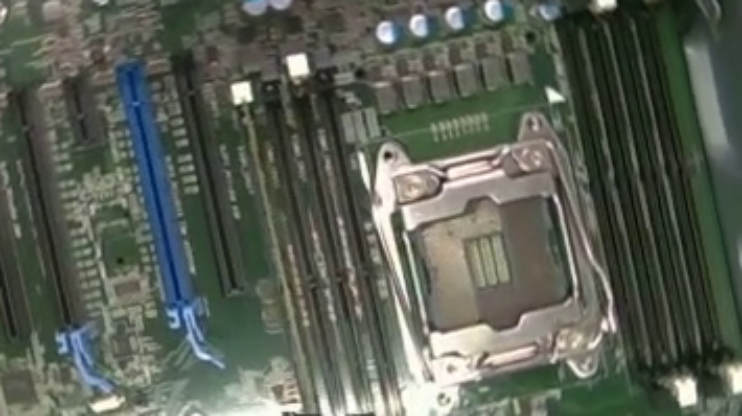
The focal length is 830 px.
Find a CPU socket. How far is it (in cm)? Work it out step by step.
Location: (483, 230)
Opposite edges: (470, 153), (515, 368)
Size in pixels = sqrt((515 - 470)^2 + (368 - 153)^2) = 220 px
Actual size ≈ 8.3 cm
Depth = focal length * actual size / size in pixels = 830 * 8.3 / 220 = 31.3 cm
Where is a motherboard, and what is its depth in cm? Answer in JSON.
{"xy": [199, 189], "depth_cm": 30.3}
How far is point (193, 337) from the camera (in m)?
0.295
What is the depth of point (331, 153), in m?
0.309
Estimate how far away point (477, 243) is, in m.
0.312
